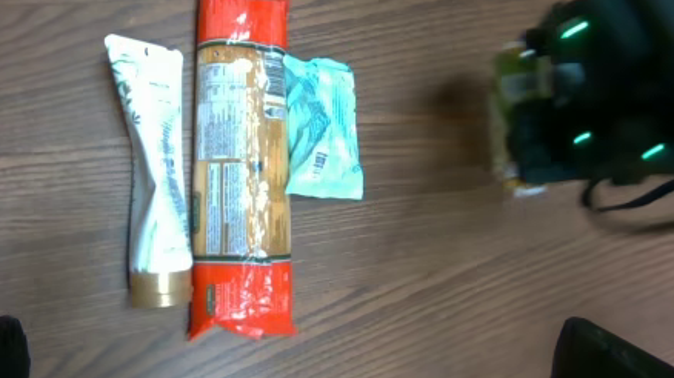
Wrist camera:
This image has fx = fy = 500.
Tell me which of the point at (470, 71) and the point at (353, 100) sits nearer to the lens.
Pretty sure it's the point at (353, 100).
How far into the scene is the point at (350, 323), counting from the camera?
Its depth is about 47.0 centimetres.
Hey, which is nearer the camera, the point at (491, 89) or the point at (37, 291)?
The point at (37, 291), I think.
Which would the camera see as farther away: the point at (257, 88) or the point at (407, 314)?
It would be the point at (407, 314).
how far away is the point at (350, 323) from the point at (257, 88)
I get 23.0 centimetres.
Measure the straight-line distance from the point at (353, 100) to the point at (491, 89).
18.5 centimetres or so.
